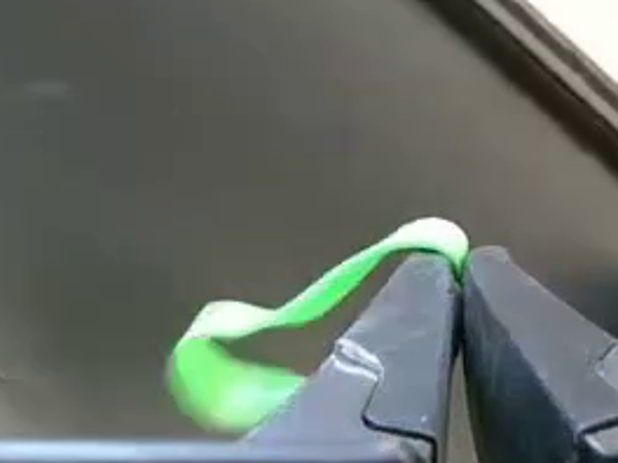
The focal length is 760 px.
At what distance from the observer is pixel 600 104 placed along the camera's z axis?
34.8cm

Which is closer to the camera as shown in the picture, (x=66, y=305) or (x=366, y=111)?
(x=66, y=305)

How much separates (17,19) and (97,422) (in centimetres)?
15.6

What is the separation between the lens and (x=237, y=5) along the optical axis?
32.4 centimetres

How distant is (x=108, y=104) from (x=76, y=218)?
4.7cm

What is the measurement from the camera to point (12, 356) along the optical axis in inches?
11.45

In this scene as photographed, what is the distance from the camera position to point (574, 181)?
354 mm

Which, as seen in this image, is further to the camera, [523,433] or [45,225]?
[45,225]

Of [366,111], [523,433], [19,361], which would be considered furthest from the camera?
[366,111]

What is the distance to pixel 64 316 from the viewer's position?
0.296 m

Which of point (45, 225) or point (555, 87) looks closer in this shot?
point (45, 225)

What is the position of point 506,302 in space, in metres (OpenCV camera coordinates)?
(0.022, 0.008, 0.084)

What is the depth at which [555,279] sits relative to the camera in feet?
1.135

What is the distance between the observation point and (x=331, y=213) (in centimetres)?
32.4

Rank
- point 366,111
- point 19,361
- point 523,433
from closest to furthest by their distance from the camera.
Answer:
point 523,433 < point 19,361 < point 366,111

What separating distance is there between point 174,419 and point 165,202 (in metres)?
0.083

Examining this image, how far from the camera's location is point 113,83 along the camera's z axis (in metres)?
0.309

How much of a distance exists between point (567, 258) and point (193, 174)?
0.574 feet

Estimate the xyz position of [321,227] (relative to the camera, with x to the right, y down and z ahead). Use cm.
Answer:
(0.6, -0.2, 32.2)

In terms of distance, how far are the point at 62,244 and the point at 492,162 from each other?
0.611 feet

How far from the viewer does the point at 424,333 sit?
7.8 cm

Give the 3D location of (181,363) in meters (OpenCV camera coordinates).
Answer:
(-0.047, 0.050, 0.303)

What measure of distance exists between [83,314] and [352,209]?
113mm
